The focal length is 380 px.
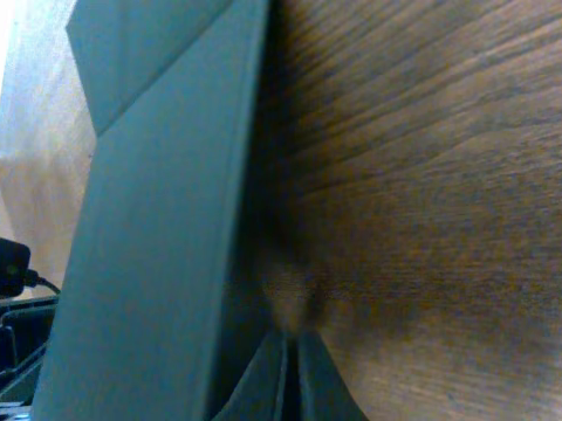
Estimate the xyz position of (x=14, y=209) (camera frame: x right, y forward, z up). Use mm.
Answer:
(-482, 698, 1)

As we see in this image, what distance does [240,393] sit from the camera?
6.3 centimetres

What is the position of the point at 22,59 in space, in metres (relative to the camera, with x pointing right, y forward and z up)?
(-0.268, 0.399, 0.158)

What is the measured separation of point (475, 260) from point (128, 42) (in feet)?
0.64

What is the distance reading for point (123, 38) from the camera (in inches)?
7.99

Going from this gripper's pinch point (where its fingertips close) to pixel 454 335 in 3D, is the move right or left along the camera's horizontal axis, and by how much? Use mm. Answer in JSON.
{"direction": "right", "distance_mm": 44}

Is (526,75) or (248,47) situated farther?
(248,47)

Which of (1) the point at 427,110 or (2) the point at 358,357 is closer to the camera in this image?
(1) the point at 427,110

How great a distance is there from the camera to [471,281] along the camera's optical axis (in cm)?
9.4

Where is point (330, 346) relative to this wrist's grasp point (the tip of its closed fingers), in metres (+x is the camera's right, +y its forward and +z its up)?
(0.016, 0.045, -0.016)

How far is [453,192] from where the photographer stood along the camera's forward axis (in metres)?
0.09

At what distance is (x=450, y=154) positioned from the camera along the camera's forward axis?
0.299ft

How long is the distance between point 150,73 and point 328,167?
0.11 meters

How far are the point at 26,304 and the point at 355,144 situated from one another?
252 millimetres

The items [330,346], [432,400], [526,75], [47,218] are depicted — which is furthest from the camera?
[47,218]

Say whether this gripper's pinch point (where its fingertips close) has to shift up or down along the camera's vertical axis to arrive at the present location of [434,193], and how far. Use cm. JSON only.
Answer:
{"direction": "up", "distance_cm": 3.9}

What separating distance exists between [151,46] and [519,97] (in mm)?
160

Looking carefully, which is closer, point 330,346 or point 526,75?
point 526,75

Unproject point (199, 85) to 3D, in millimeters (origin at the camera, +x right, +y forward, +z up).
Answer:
(-30, 141, 46)

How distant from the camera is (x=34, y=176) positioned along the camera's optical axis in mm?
489

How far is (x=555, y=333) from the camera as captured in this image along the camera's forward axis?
0.269ft

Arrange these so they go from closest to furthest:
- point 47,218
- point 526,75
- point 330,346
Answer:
point 526,75, point 330,346, point 47,218

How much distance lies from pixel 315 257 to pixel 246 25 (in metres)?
0.08

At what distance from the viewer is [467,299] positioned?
9.6 centimetres

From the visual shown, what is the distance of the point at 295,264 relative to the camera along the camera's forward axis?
14.4 cm

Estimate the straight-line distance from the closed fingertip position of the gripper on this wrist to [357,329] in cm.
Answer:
4.1
